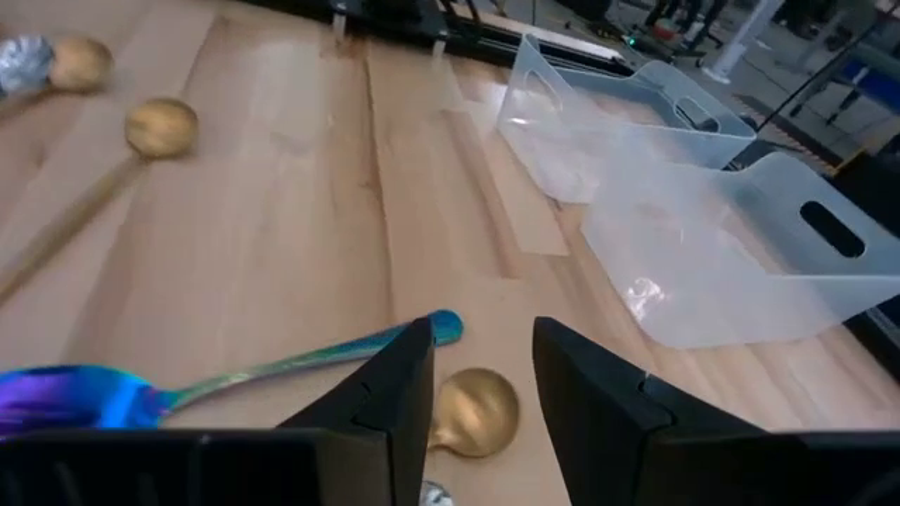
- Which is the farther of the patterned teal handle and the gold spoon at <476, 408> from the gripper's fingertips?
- The patterned teal handle
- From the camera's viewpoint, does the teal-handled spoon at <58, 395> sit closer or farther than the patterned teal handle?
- Closer
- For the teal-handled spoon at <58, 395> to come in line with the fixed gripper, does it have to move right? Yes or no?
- Yes
